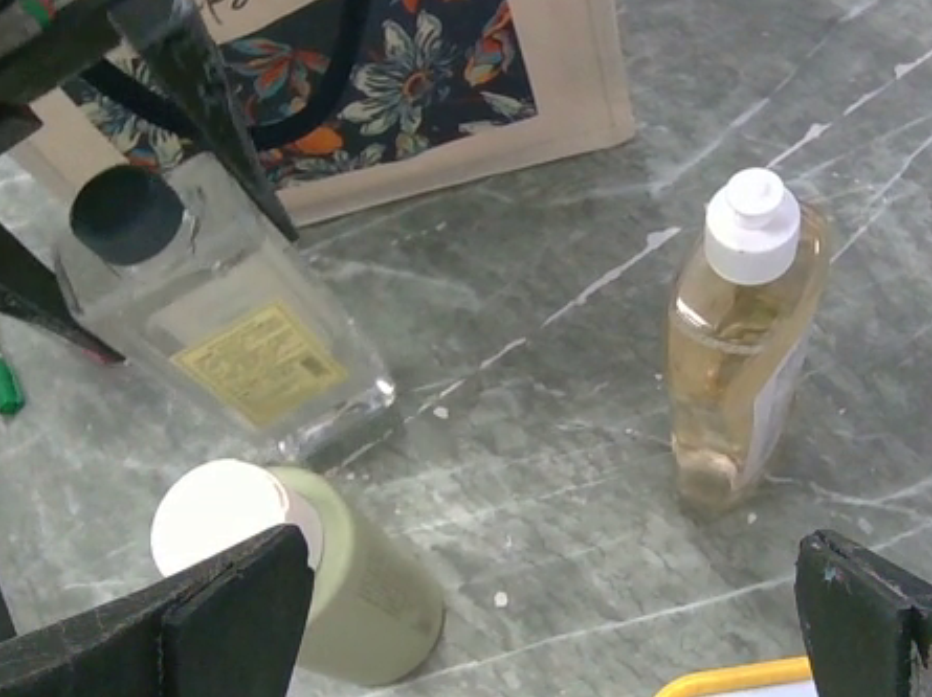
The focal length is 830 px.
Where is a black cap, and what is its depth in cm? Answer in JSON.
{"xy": [128, 210], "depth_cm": 28.3}
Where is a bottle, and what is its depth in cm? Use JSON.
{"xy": [746, 294], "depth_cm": 27.7}
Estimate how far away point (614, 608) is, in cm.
40.3
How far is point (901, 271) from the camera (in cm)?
45.5
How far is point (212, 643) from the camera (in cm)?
10.7
